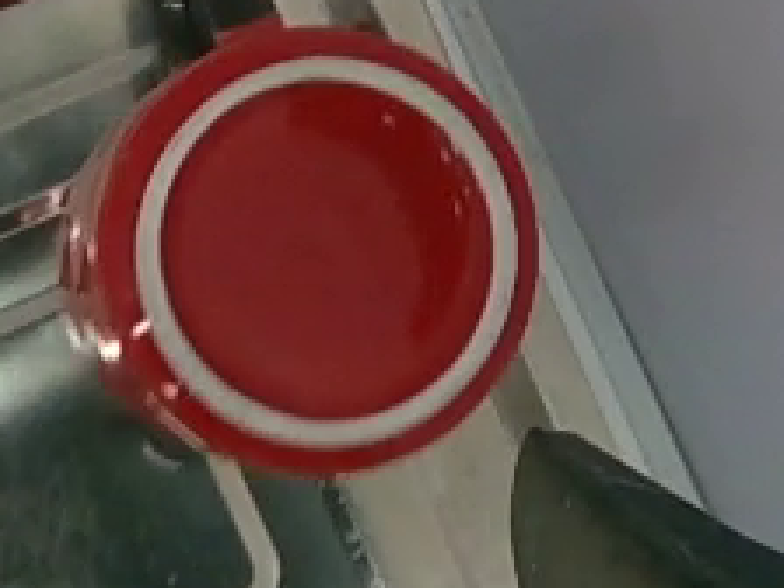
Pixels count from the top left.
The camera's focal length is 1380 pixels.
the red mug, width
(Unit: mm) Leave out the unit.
83
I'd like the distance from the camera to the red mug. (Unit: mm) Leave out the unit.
246
